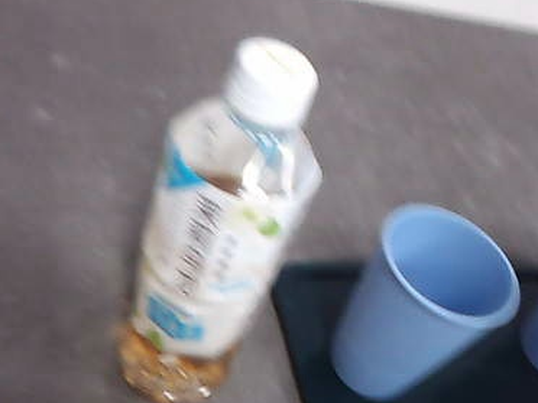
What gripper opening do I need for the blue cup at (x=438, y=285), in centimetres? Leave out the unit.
7.3
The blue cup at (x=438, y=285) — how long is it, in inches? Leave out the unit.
4.8
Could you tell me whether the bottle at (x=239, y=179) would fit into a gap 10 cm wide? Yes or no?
yes
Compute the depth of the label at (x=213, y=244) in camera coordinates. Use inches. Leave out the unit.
10.5
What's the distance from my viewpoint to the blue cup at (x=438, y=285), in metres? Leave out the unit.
0.408
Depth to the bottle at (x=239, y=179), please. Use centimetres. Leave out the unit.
25.2
